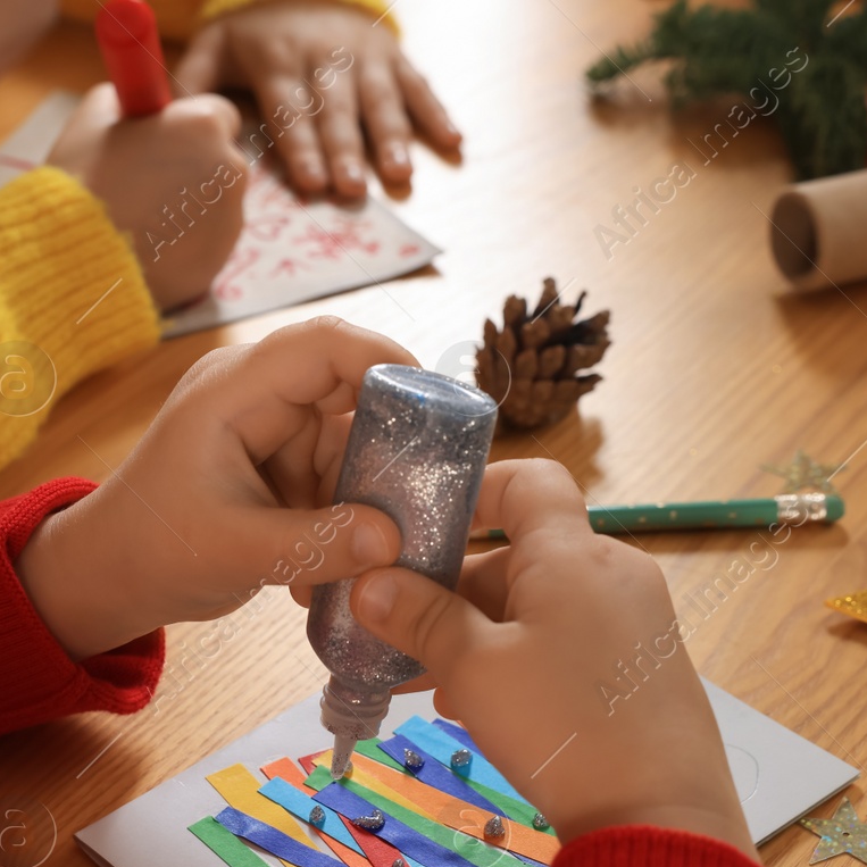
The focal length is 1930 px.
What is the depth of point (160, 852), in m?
0.46
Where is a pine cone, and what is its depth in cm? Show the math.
Pixel: (541, 358)
Edge pixels: (500, 415), (584, 291)
Size in pixels = √((584 - 500)² + (415 - 291)²) = 150 px
Actual size ≈ 4.4 cm
Depth = focal length · actual size / size in pixels = 1930 · 4.4 / 150 = 56.6 cm
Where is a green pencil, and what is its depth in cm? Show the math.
Pixel: (714, 515)
Edge pixels: (473, 533), (844, 503)
Size in pixels = √((844 - 473)² + (533 - 503)²) = 372 px
Actual size ≈ 10.5 cm
Depth = focal length · actual size / size in pixels = 1930 · 10.5 / 372 = 54.5 cm
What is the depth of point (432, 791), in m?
0.47
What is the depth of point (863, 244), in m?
0.63
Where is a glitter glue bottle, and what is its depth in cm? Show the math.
Pixel: (426, 509)
Edge pixels: (335, 775), (441, 375)
Size in pixels = √((441 - 335)² + (775 - 375)²) = 414 px
Actual size ≈ 9.1 cm
Depth = focal length · actual size / size in pixels = 1930 · 9.1 / 414 = 42.4 cm
